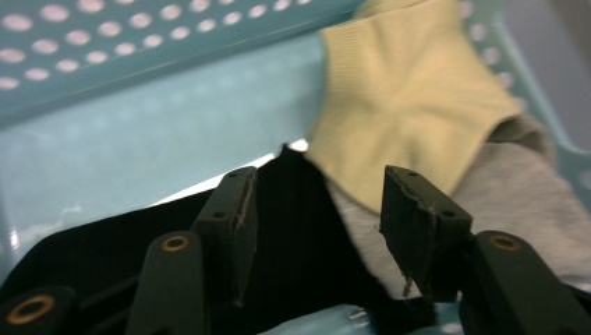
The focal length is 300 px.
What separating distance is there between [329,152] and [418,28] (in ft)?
0.247

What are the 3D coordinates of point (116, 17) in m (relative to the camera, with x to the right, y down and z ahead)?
(-0.085, -0.071, 0.142)

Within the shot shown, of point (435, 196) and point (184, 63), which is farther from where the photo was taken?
point (184, 63)

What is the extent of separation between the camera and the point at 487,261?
60 mm

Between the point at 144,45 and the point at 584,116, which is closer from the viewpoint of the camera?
the point at 584,116

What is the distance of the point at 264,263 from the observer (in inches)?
6.23

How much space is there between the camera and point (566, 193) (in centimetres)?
13.9

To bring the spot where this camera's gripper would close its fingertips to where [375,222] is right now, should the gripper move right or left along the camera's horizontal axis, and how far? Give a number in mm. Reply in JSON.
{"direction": "right", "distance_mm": 26}

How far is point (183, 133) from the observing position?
0.174 meters

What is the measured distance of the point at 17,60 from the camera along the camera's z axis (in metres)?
0.144

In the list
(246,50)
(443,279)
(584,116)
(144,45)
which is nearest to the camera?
(443,279)

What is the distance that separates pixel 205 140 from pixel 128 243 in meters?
0.068

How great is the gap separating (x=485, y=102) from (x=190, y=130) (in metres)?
0.155

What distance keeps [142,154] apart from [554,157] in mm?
212

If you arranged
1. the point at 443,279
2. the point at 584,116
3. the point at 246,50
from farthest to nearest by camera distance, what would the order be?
1. the point at 246,50
2. the point at 584,116
3. the point at 443,279

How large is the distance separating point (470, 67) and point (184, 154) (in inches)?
6.32

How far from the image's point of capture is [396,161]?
145 mm

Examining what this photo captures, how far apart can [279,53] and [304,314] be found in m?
0.153

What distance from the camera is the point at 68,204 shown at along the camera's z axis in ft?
0.525

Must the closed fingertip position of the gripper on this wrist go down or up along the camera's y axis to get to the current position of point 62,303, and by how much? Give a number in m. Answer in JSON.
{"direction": "down", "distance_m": 0.017}

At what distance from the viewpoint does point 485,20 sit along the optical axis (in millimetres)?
157

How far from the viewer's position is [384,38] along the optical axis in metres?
0.141

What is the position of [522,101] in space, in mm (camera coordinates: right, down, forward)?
(115, -34, 153)

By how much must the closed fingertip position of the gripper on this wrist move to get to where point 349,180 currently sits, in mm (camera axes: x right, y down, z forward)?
(16, -1, 32)

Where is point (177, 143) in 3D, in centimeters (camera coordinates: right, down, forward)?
(-6.7, -1.4, 17.3)

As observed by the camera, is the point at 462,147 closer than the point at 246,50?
Yes

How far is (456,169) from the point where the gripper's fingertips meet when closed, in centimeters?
5.8
